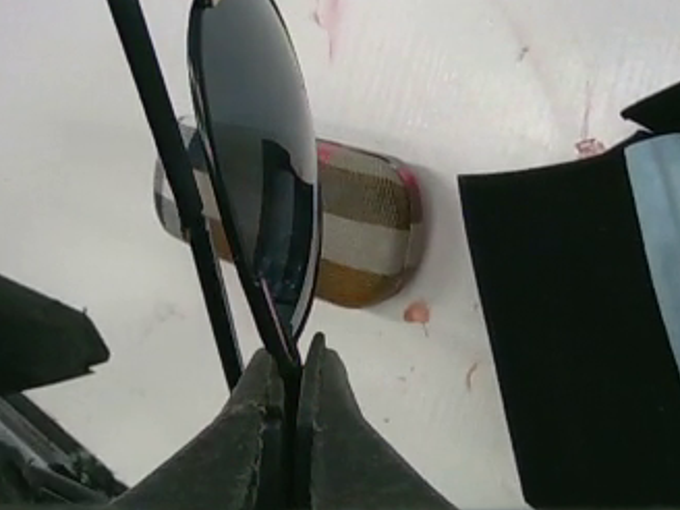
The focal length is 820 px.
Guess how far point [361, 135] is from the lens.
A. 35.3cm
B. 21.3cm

A. 35.3cm

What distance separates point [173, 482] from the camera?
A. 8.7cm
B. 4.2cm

A. 8.7cm

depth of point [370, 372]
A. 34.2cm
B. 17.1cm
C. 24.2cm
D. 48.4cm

A. 34.2cm

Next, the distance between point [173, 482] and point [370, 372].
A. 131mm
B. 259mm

B. 259mm

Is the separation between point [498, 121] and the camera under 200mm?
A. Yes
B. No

B. No

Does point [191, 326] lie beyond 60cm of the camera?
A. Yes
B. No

B. No

